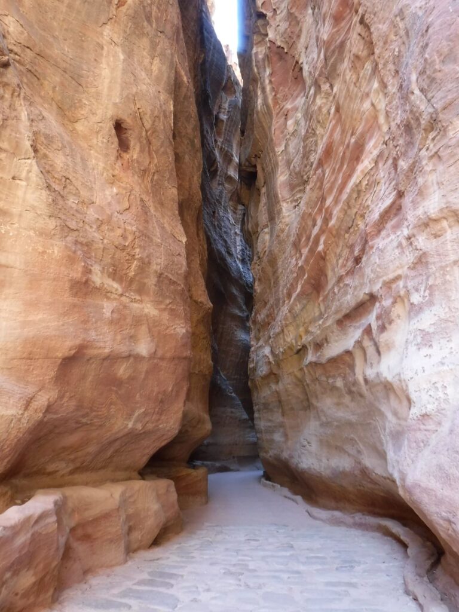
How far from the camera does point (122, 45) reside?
630cm

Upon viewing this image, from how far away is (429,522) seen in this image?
322 centimetres

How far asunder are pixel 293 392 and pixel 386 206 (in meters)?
5.43

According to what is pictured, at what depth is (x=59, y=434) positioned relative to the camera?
13.7 feet

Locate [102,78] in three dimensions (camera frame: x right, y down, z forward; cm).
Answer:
(-176, -315, 582)

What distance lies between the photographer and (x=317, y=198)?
774cm

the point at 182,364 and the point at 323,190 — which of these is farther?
the point at 323,190

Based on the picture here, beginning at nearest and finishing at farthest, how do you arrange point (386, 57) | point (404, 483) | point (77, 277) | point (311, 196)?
point (404, 483) < point (77, 277) < point (386, 57) < point (311, 196)

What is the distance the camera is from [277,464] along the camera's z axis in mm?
10391

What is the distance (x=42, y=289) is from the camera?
3.94m

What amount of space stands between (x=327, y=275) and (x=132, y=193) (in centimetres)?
340

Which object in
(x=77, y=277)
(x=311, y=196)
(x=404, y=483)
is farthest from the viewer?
(x=311, y=196)

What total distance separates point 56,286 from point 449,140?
3717mm

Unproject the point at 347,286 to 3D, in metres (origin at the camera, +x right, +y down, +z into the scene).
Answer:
(1.62, -0.27, 5.78)

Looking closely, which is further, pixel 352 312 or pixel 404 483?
pixel 352 312

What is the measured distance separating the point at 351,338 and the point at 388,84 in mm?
3185

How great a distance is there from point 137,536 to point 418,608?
9.51 feet

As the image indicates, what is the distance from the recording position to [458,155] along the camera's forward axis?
3.34 meters

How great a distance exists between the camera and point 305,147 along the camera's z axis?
941 centimetres

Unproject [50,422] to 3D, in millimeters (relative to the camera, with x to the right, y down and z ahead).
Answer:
(-1680, 1091, 3953)

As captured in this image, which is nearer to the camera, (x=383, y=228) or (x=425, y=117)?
(x=425, y=117)

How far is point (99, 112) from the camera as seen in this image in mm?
5586

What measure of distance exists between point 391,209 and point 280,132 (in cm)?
775
